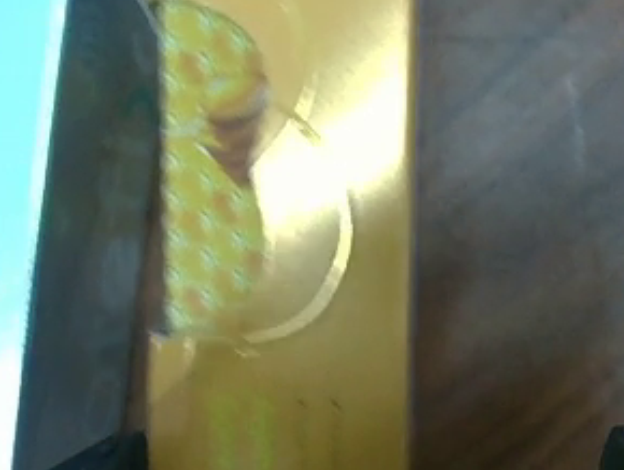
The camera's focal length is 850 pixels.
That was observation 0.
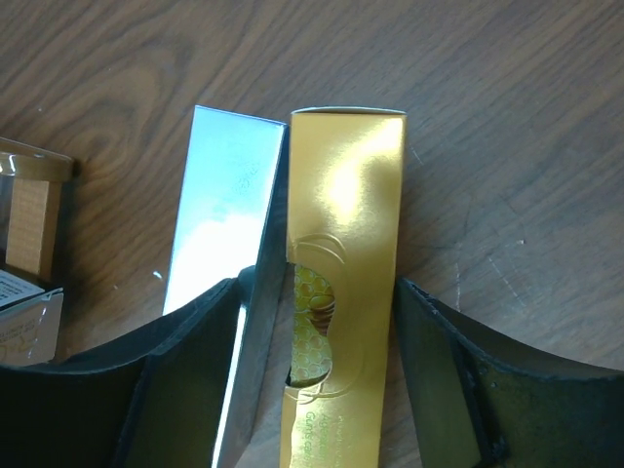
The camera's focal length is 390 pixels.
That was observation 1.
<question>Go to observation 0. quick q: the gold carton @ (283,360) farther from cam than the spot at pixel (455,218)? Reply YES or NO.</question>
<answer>NO</answer>
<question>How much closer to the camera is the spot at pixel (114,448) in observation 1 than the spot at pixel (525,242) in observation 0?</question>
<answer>9.9cm</answer>
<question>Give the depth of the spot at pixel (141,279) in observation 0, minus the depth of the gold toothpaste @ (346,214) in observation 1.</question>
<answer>3.6cm</answer>
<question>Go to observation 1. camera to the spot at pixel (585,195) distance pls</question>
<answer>16.1cm</answer>
